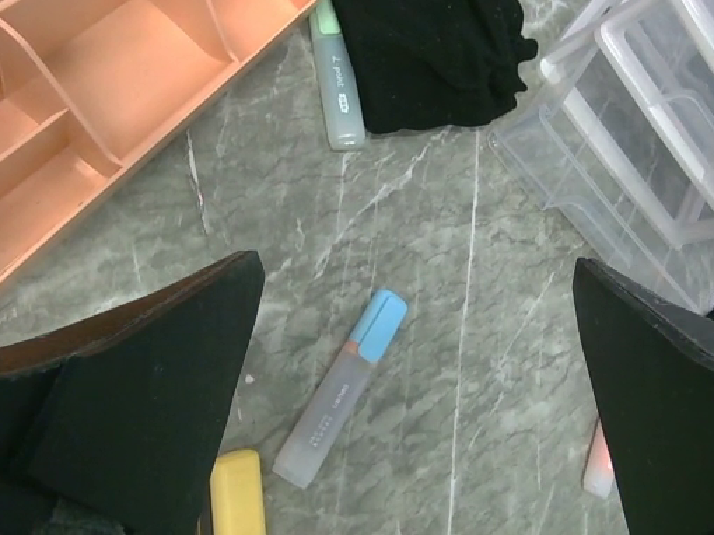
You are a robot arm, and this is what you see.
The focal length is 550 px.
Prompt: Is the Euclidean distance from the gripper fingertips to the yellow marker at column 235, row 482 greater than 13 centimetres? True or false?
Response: True.

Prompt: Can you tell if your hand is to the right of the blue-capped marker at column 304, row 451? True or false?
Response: True.

